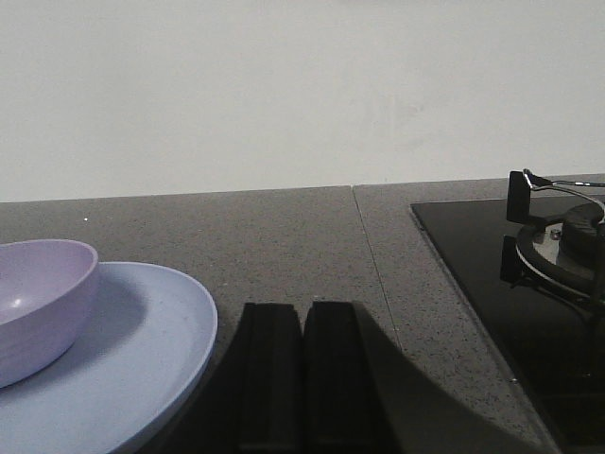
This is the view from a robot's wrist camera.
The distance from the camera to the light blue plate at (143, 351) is 29.8 centimeters.
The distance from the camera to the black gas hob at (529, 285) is 36.1 centimeters.
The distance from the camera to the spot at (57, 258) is 33.9 centimeters.
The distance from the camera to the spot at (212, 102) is 60.5 centimeters.
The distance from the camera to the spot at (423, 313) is 33.7 centimeters.
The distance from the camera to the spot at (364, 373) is 8.5 centimeters.
